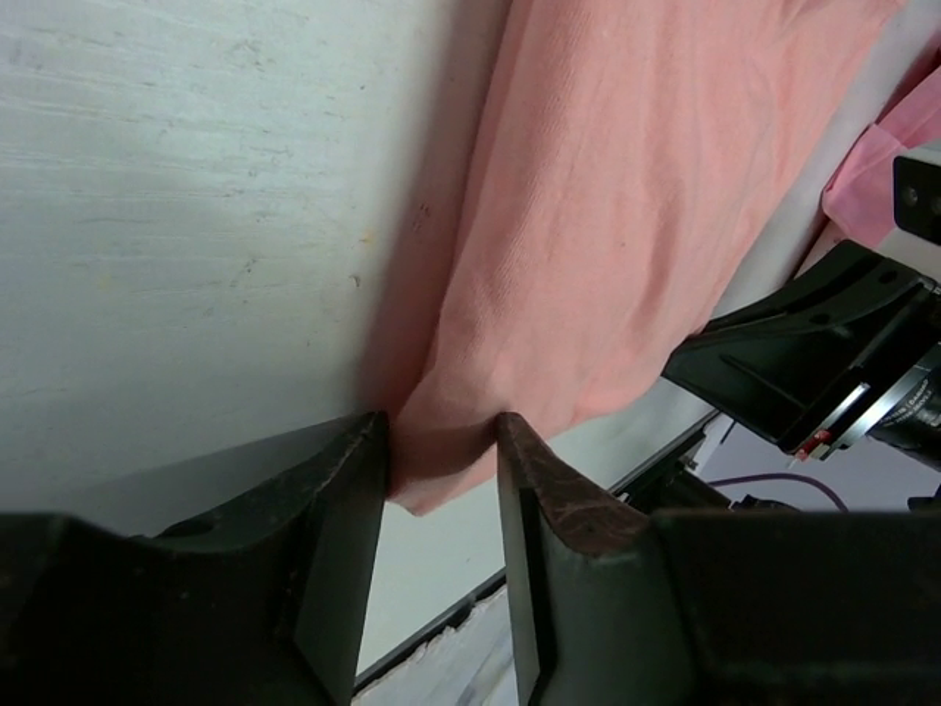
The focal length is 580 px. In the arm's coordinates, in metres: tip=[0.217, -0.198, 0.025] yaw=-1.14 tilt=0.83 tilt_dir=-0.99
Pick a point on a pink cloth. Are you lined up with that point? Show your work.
Pink cloth: pixel (652, 125)
Spot straight below the gripper: (428, 415)
Offset right in the picture ≈ 0.084 m
Offset up in the picture ≈ 0.052 m
Picture right, in the arm's axes = (cos(yaw), sin(yaw)) = (cos(-1.14), sin(-1.14)) = (0.418, -0.909)
Picture up, in the arm's axes = (-sin(yaw), cos(yaw)) = (0.909, 0.418)
Move = offset right × picture right + offset up × picture up = 0.084 × (0.418, -0.909) + 0.052 × (0.909, 0.418) = (0.082, -0.055) m
Goal = tip + move = (0.217, -0.198) + (0.082, -0.055) = (0.299, -0.253) m
Distance to move = √(0.082² + (-0.055)²) = 0.099 m
Lined up (within 0.02 m)? 0.099 ≥ 0.02, so no
